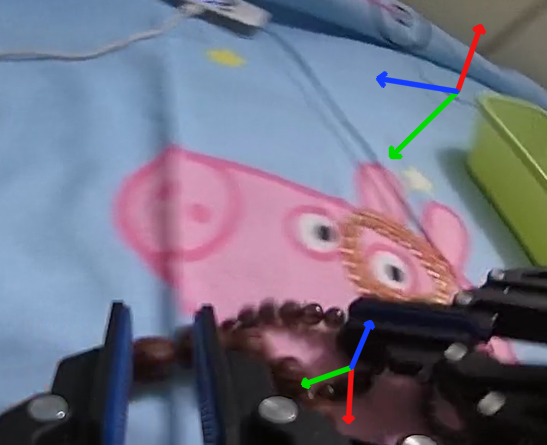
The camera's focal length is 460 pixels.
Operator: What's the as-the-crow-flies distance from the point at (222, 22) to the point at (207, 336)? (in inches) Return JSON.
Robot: {"value_in": 11.9}
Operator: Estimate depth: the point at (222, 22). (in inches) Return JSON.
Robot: {"value_in": 13.4}
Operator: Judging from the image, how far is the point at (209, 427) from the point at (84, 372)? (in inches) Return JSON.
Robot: {"value_in": 1.1}
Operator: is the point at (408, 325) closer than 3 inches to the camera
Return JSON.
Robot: {"value": false}
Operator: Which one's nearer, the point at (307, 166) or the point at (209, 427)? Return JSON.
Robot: {"value": "point at (209, 427)"}
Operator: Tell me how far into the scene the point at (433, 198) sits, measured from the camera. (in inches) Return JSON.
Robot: {"value_in": 11.7}
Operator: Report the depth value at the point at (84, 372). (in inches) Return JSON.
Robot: {"value_in": 3.4}
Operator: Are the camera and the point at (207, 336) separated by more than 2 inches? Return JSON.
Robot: {"value": true}
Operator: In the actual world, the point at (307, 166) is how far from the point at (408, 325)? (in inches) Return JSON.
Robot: {"value_in": 4.8}
